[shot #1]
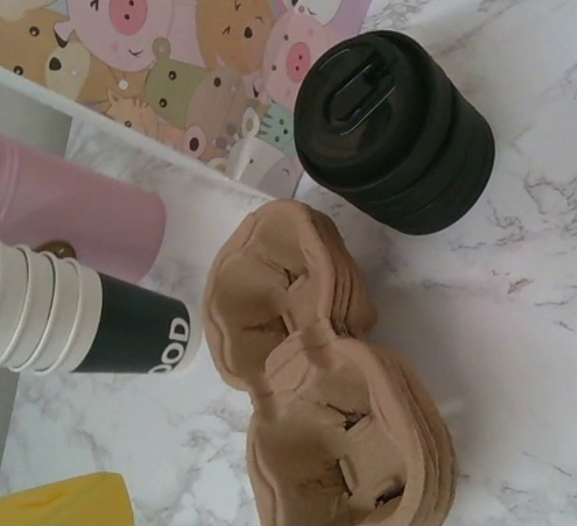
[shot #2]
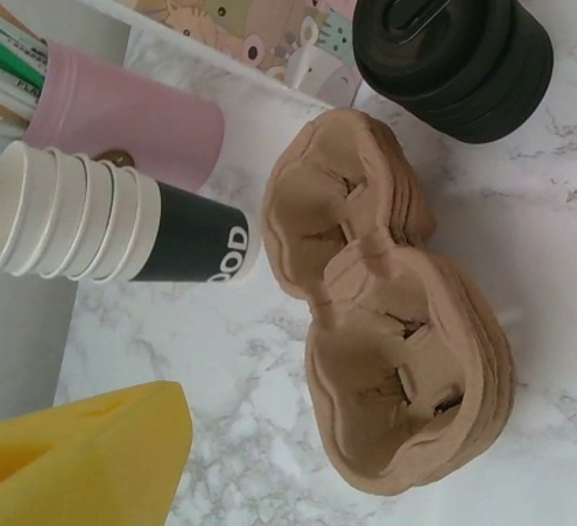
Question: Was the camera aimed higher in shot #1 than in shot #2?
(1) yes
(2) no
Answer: (1)

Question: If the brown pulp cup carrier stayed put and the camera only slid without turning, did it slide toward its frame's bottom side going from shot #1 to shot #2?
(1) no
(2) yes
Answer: (2)

